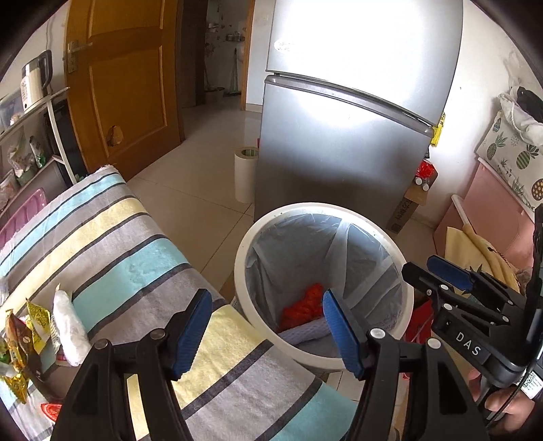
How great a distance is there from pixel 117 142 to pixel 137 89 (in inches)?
13.40

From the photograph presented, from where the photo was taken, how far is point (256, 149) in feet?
2.967

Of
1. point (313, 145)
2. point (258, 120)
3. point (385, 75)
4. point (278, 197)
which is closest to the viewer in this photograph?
point (385, 75)

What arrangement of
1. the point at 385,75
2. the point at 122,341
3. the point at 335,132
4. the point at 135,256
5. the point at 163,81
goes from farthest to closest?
1. the point at 163,81
2. the point at 335,132
3. the point at 385,75
4. the point at 135,256
5. the point at 122,341

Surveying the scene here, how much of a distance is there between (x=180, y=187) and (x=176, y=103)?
70.2cm

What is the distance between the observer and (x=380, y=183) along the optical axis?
0.523 meters

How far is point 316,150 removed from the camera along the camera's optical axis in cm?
54.1

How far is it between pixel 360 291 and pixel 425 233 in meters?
1.024

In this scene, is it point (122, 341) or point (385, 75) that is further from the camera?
point (385, 75)

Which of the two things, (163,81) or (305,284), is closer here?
(305,284)

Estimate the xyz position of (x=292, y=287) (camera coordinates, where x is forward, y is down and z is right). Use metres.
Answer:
(0.391, 0.097, 0.044)

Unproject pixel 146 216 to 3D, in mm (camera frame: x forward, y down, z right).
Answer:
(225, -26, -151)

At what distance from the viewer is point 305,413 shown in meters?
0.109

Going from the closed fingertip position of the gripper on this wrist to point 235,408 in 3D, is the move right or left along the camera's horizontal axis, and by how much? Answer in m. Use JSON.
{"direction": "left", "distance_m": 0.023}

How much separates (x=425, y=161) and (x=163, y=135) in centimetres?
154.8

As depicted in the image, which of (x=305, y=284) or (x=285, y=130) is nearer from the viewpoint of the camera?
(x=305, y=284)

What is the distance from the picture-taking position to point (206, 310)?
0.100 metres

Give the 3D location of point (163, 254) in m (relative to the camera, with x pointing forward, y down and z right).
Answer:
(0.187, 0.017, -0.105)

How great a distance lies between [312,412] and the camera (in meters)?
0.109

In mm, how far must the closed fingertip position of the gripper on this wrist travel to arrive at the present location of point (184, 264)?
99

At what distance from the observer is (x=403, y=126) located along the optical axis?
38.6 centimetres

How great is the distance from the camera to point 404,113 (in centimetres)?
37.5

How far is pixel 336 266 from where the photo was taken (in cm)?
37.0

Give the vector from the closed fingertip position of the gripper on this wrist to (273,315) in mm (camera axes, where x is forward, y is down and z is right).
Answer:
(245, 114, 8)

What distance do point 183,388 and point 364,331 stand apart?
0.129m

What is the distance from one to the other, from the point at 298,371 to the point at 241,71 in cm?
381.9

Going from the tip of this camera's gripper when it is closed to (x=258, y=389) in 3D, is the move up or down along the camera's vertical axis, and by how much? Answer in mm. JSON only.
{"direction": "down", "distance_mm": 74}
